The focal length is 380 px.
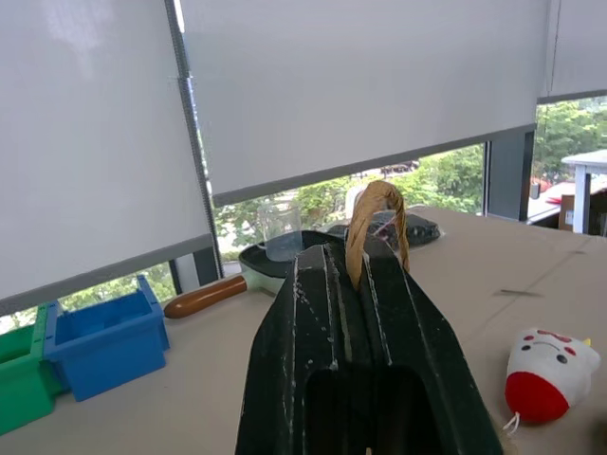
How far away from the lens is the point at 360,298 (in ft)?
0.231

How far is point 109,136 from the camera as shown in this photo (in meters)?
0.633

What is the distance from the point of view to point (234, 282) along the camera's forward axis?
0.611 metres

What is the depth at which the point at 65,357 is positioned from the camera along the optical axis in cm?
40.7

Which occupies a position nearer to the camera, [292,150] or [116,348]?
[116,348]

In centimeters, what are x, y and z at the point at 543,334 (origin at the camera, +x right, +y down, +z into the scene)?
(23.2, 10.5, 36.2)

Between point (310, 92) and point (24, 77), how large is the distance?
522 mm

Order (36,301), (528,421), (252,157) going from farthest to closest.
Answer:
(252,157), (36,301), (528,421)

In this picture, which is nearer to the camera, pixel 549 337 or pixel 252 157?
pixel 549 337

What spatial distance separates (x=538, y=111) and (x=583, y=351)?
1.099 m

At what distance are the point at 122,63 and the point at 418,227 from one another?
1.937ft

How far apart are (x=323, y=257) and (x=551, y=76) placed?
4.570 feet

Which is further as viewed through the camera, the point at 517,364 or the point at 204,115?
the point at 204,115

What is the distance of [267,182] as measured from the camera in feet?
2.786

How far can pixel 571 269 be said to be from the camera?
1.810 feet

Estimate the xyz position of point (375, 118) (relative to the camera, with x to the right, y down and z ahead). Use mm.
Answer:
(170, -270, 926)

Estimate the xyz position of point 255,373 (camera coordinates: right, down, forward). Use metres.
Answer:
(-0.008, 0.024, 0.060)

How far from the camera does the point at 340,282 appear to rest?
7.3 centimetres

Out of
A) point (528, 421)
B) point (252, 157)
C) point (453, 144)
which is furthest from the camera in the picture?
point (453, 144)

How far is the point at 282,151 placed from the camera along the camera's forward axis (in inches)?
33.18

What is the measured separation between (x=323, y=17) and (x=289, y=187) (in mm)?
373

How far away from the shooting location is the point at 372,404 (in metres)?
0.061

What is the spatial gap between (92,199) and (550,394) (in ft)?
2.278
